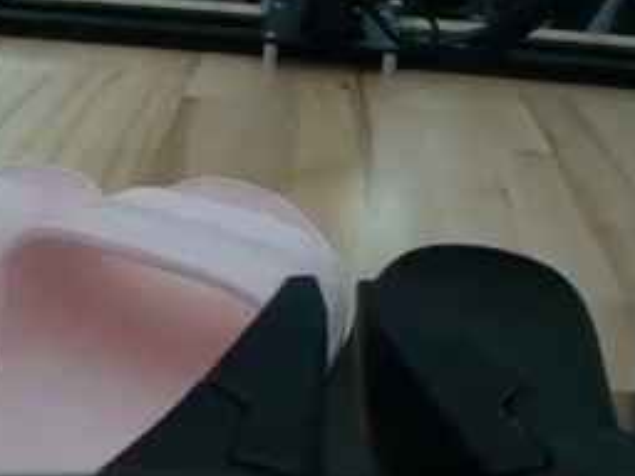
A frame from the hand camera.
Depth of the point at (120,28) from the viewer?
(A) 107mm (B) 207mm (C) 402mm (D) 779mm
D

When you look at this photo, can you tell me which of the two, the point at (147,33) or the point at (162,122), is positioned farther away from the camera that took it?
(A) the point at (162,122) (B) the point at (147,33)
B

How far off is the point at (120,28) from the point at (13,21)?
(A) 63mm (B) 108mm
B

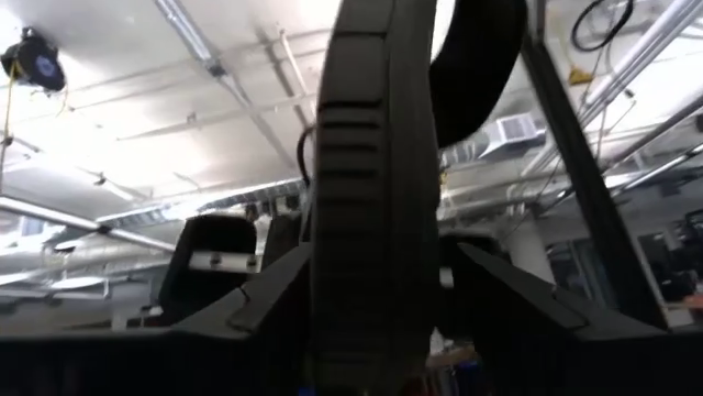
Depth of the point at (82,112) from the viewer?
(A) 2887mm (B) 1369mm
A

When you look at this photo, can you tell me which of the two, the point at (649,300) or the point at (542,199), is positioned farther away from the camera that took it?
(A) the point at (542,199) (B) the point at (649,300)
A

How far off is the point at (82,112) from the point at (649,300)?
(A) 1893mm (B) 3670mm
B

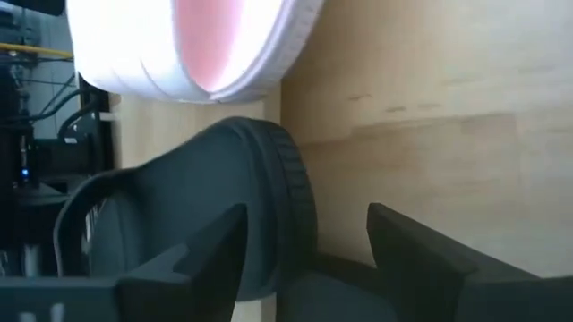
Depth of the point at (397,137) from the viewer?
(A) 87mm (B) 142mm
B

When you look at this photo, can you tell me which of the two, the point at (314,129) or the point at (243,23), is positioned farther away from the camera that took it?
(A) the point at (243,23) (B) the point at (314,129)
B

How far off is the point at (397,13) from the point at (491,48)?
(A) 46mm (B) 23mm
A

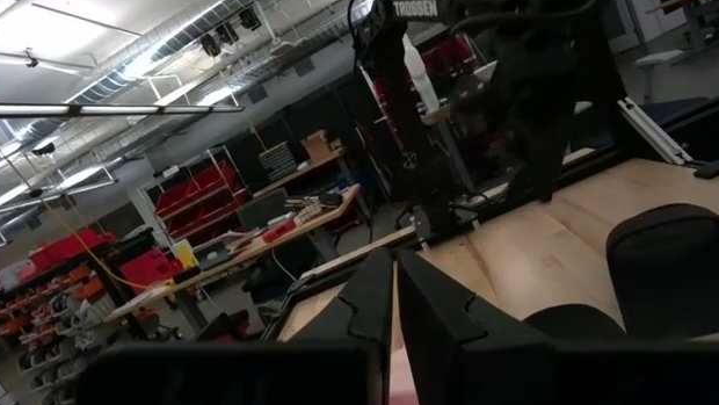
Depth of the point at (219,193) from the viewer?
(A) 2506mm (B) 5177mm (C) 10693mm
B

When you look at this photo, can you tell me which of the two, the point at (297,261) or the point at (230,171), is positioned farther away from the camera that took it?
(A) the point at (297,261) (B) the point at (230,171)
B

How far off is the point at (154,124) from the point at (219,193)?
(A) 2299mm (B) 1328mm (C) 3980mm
B

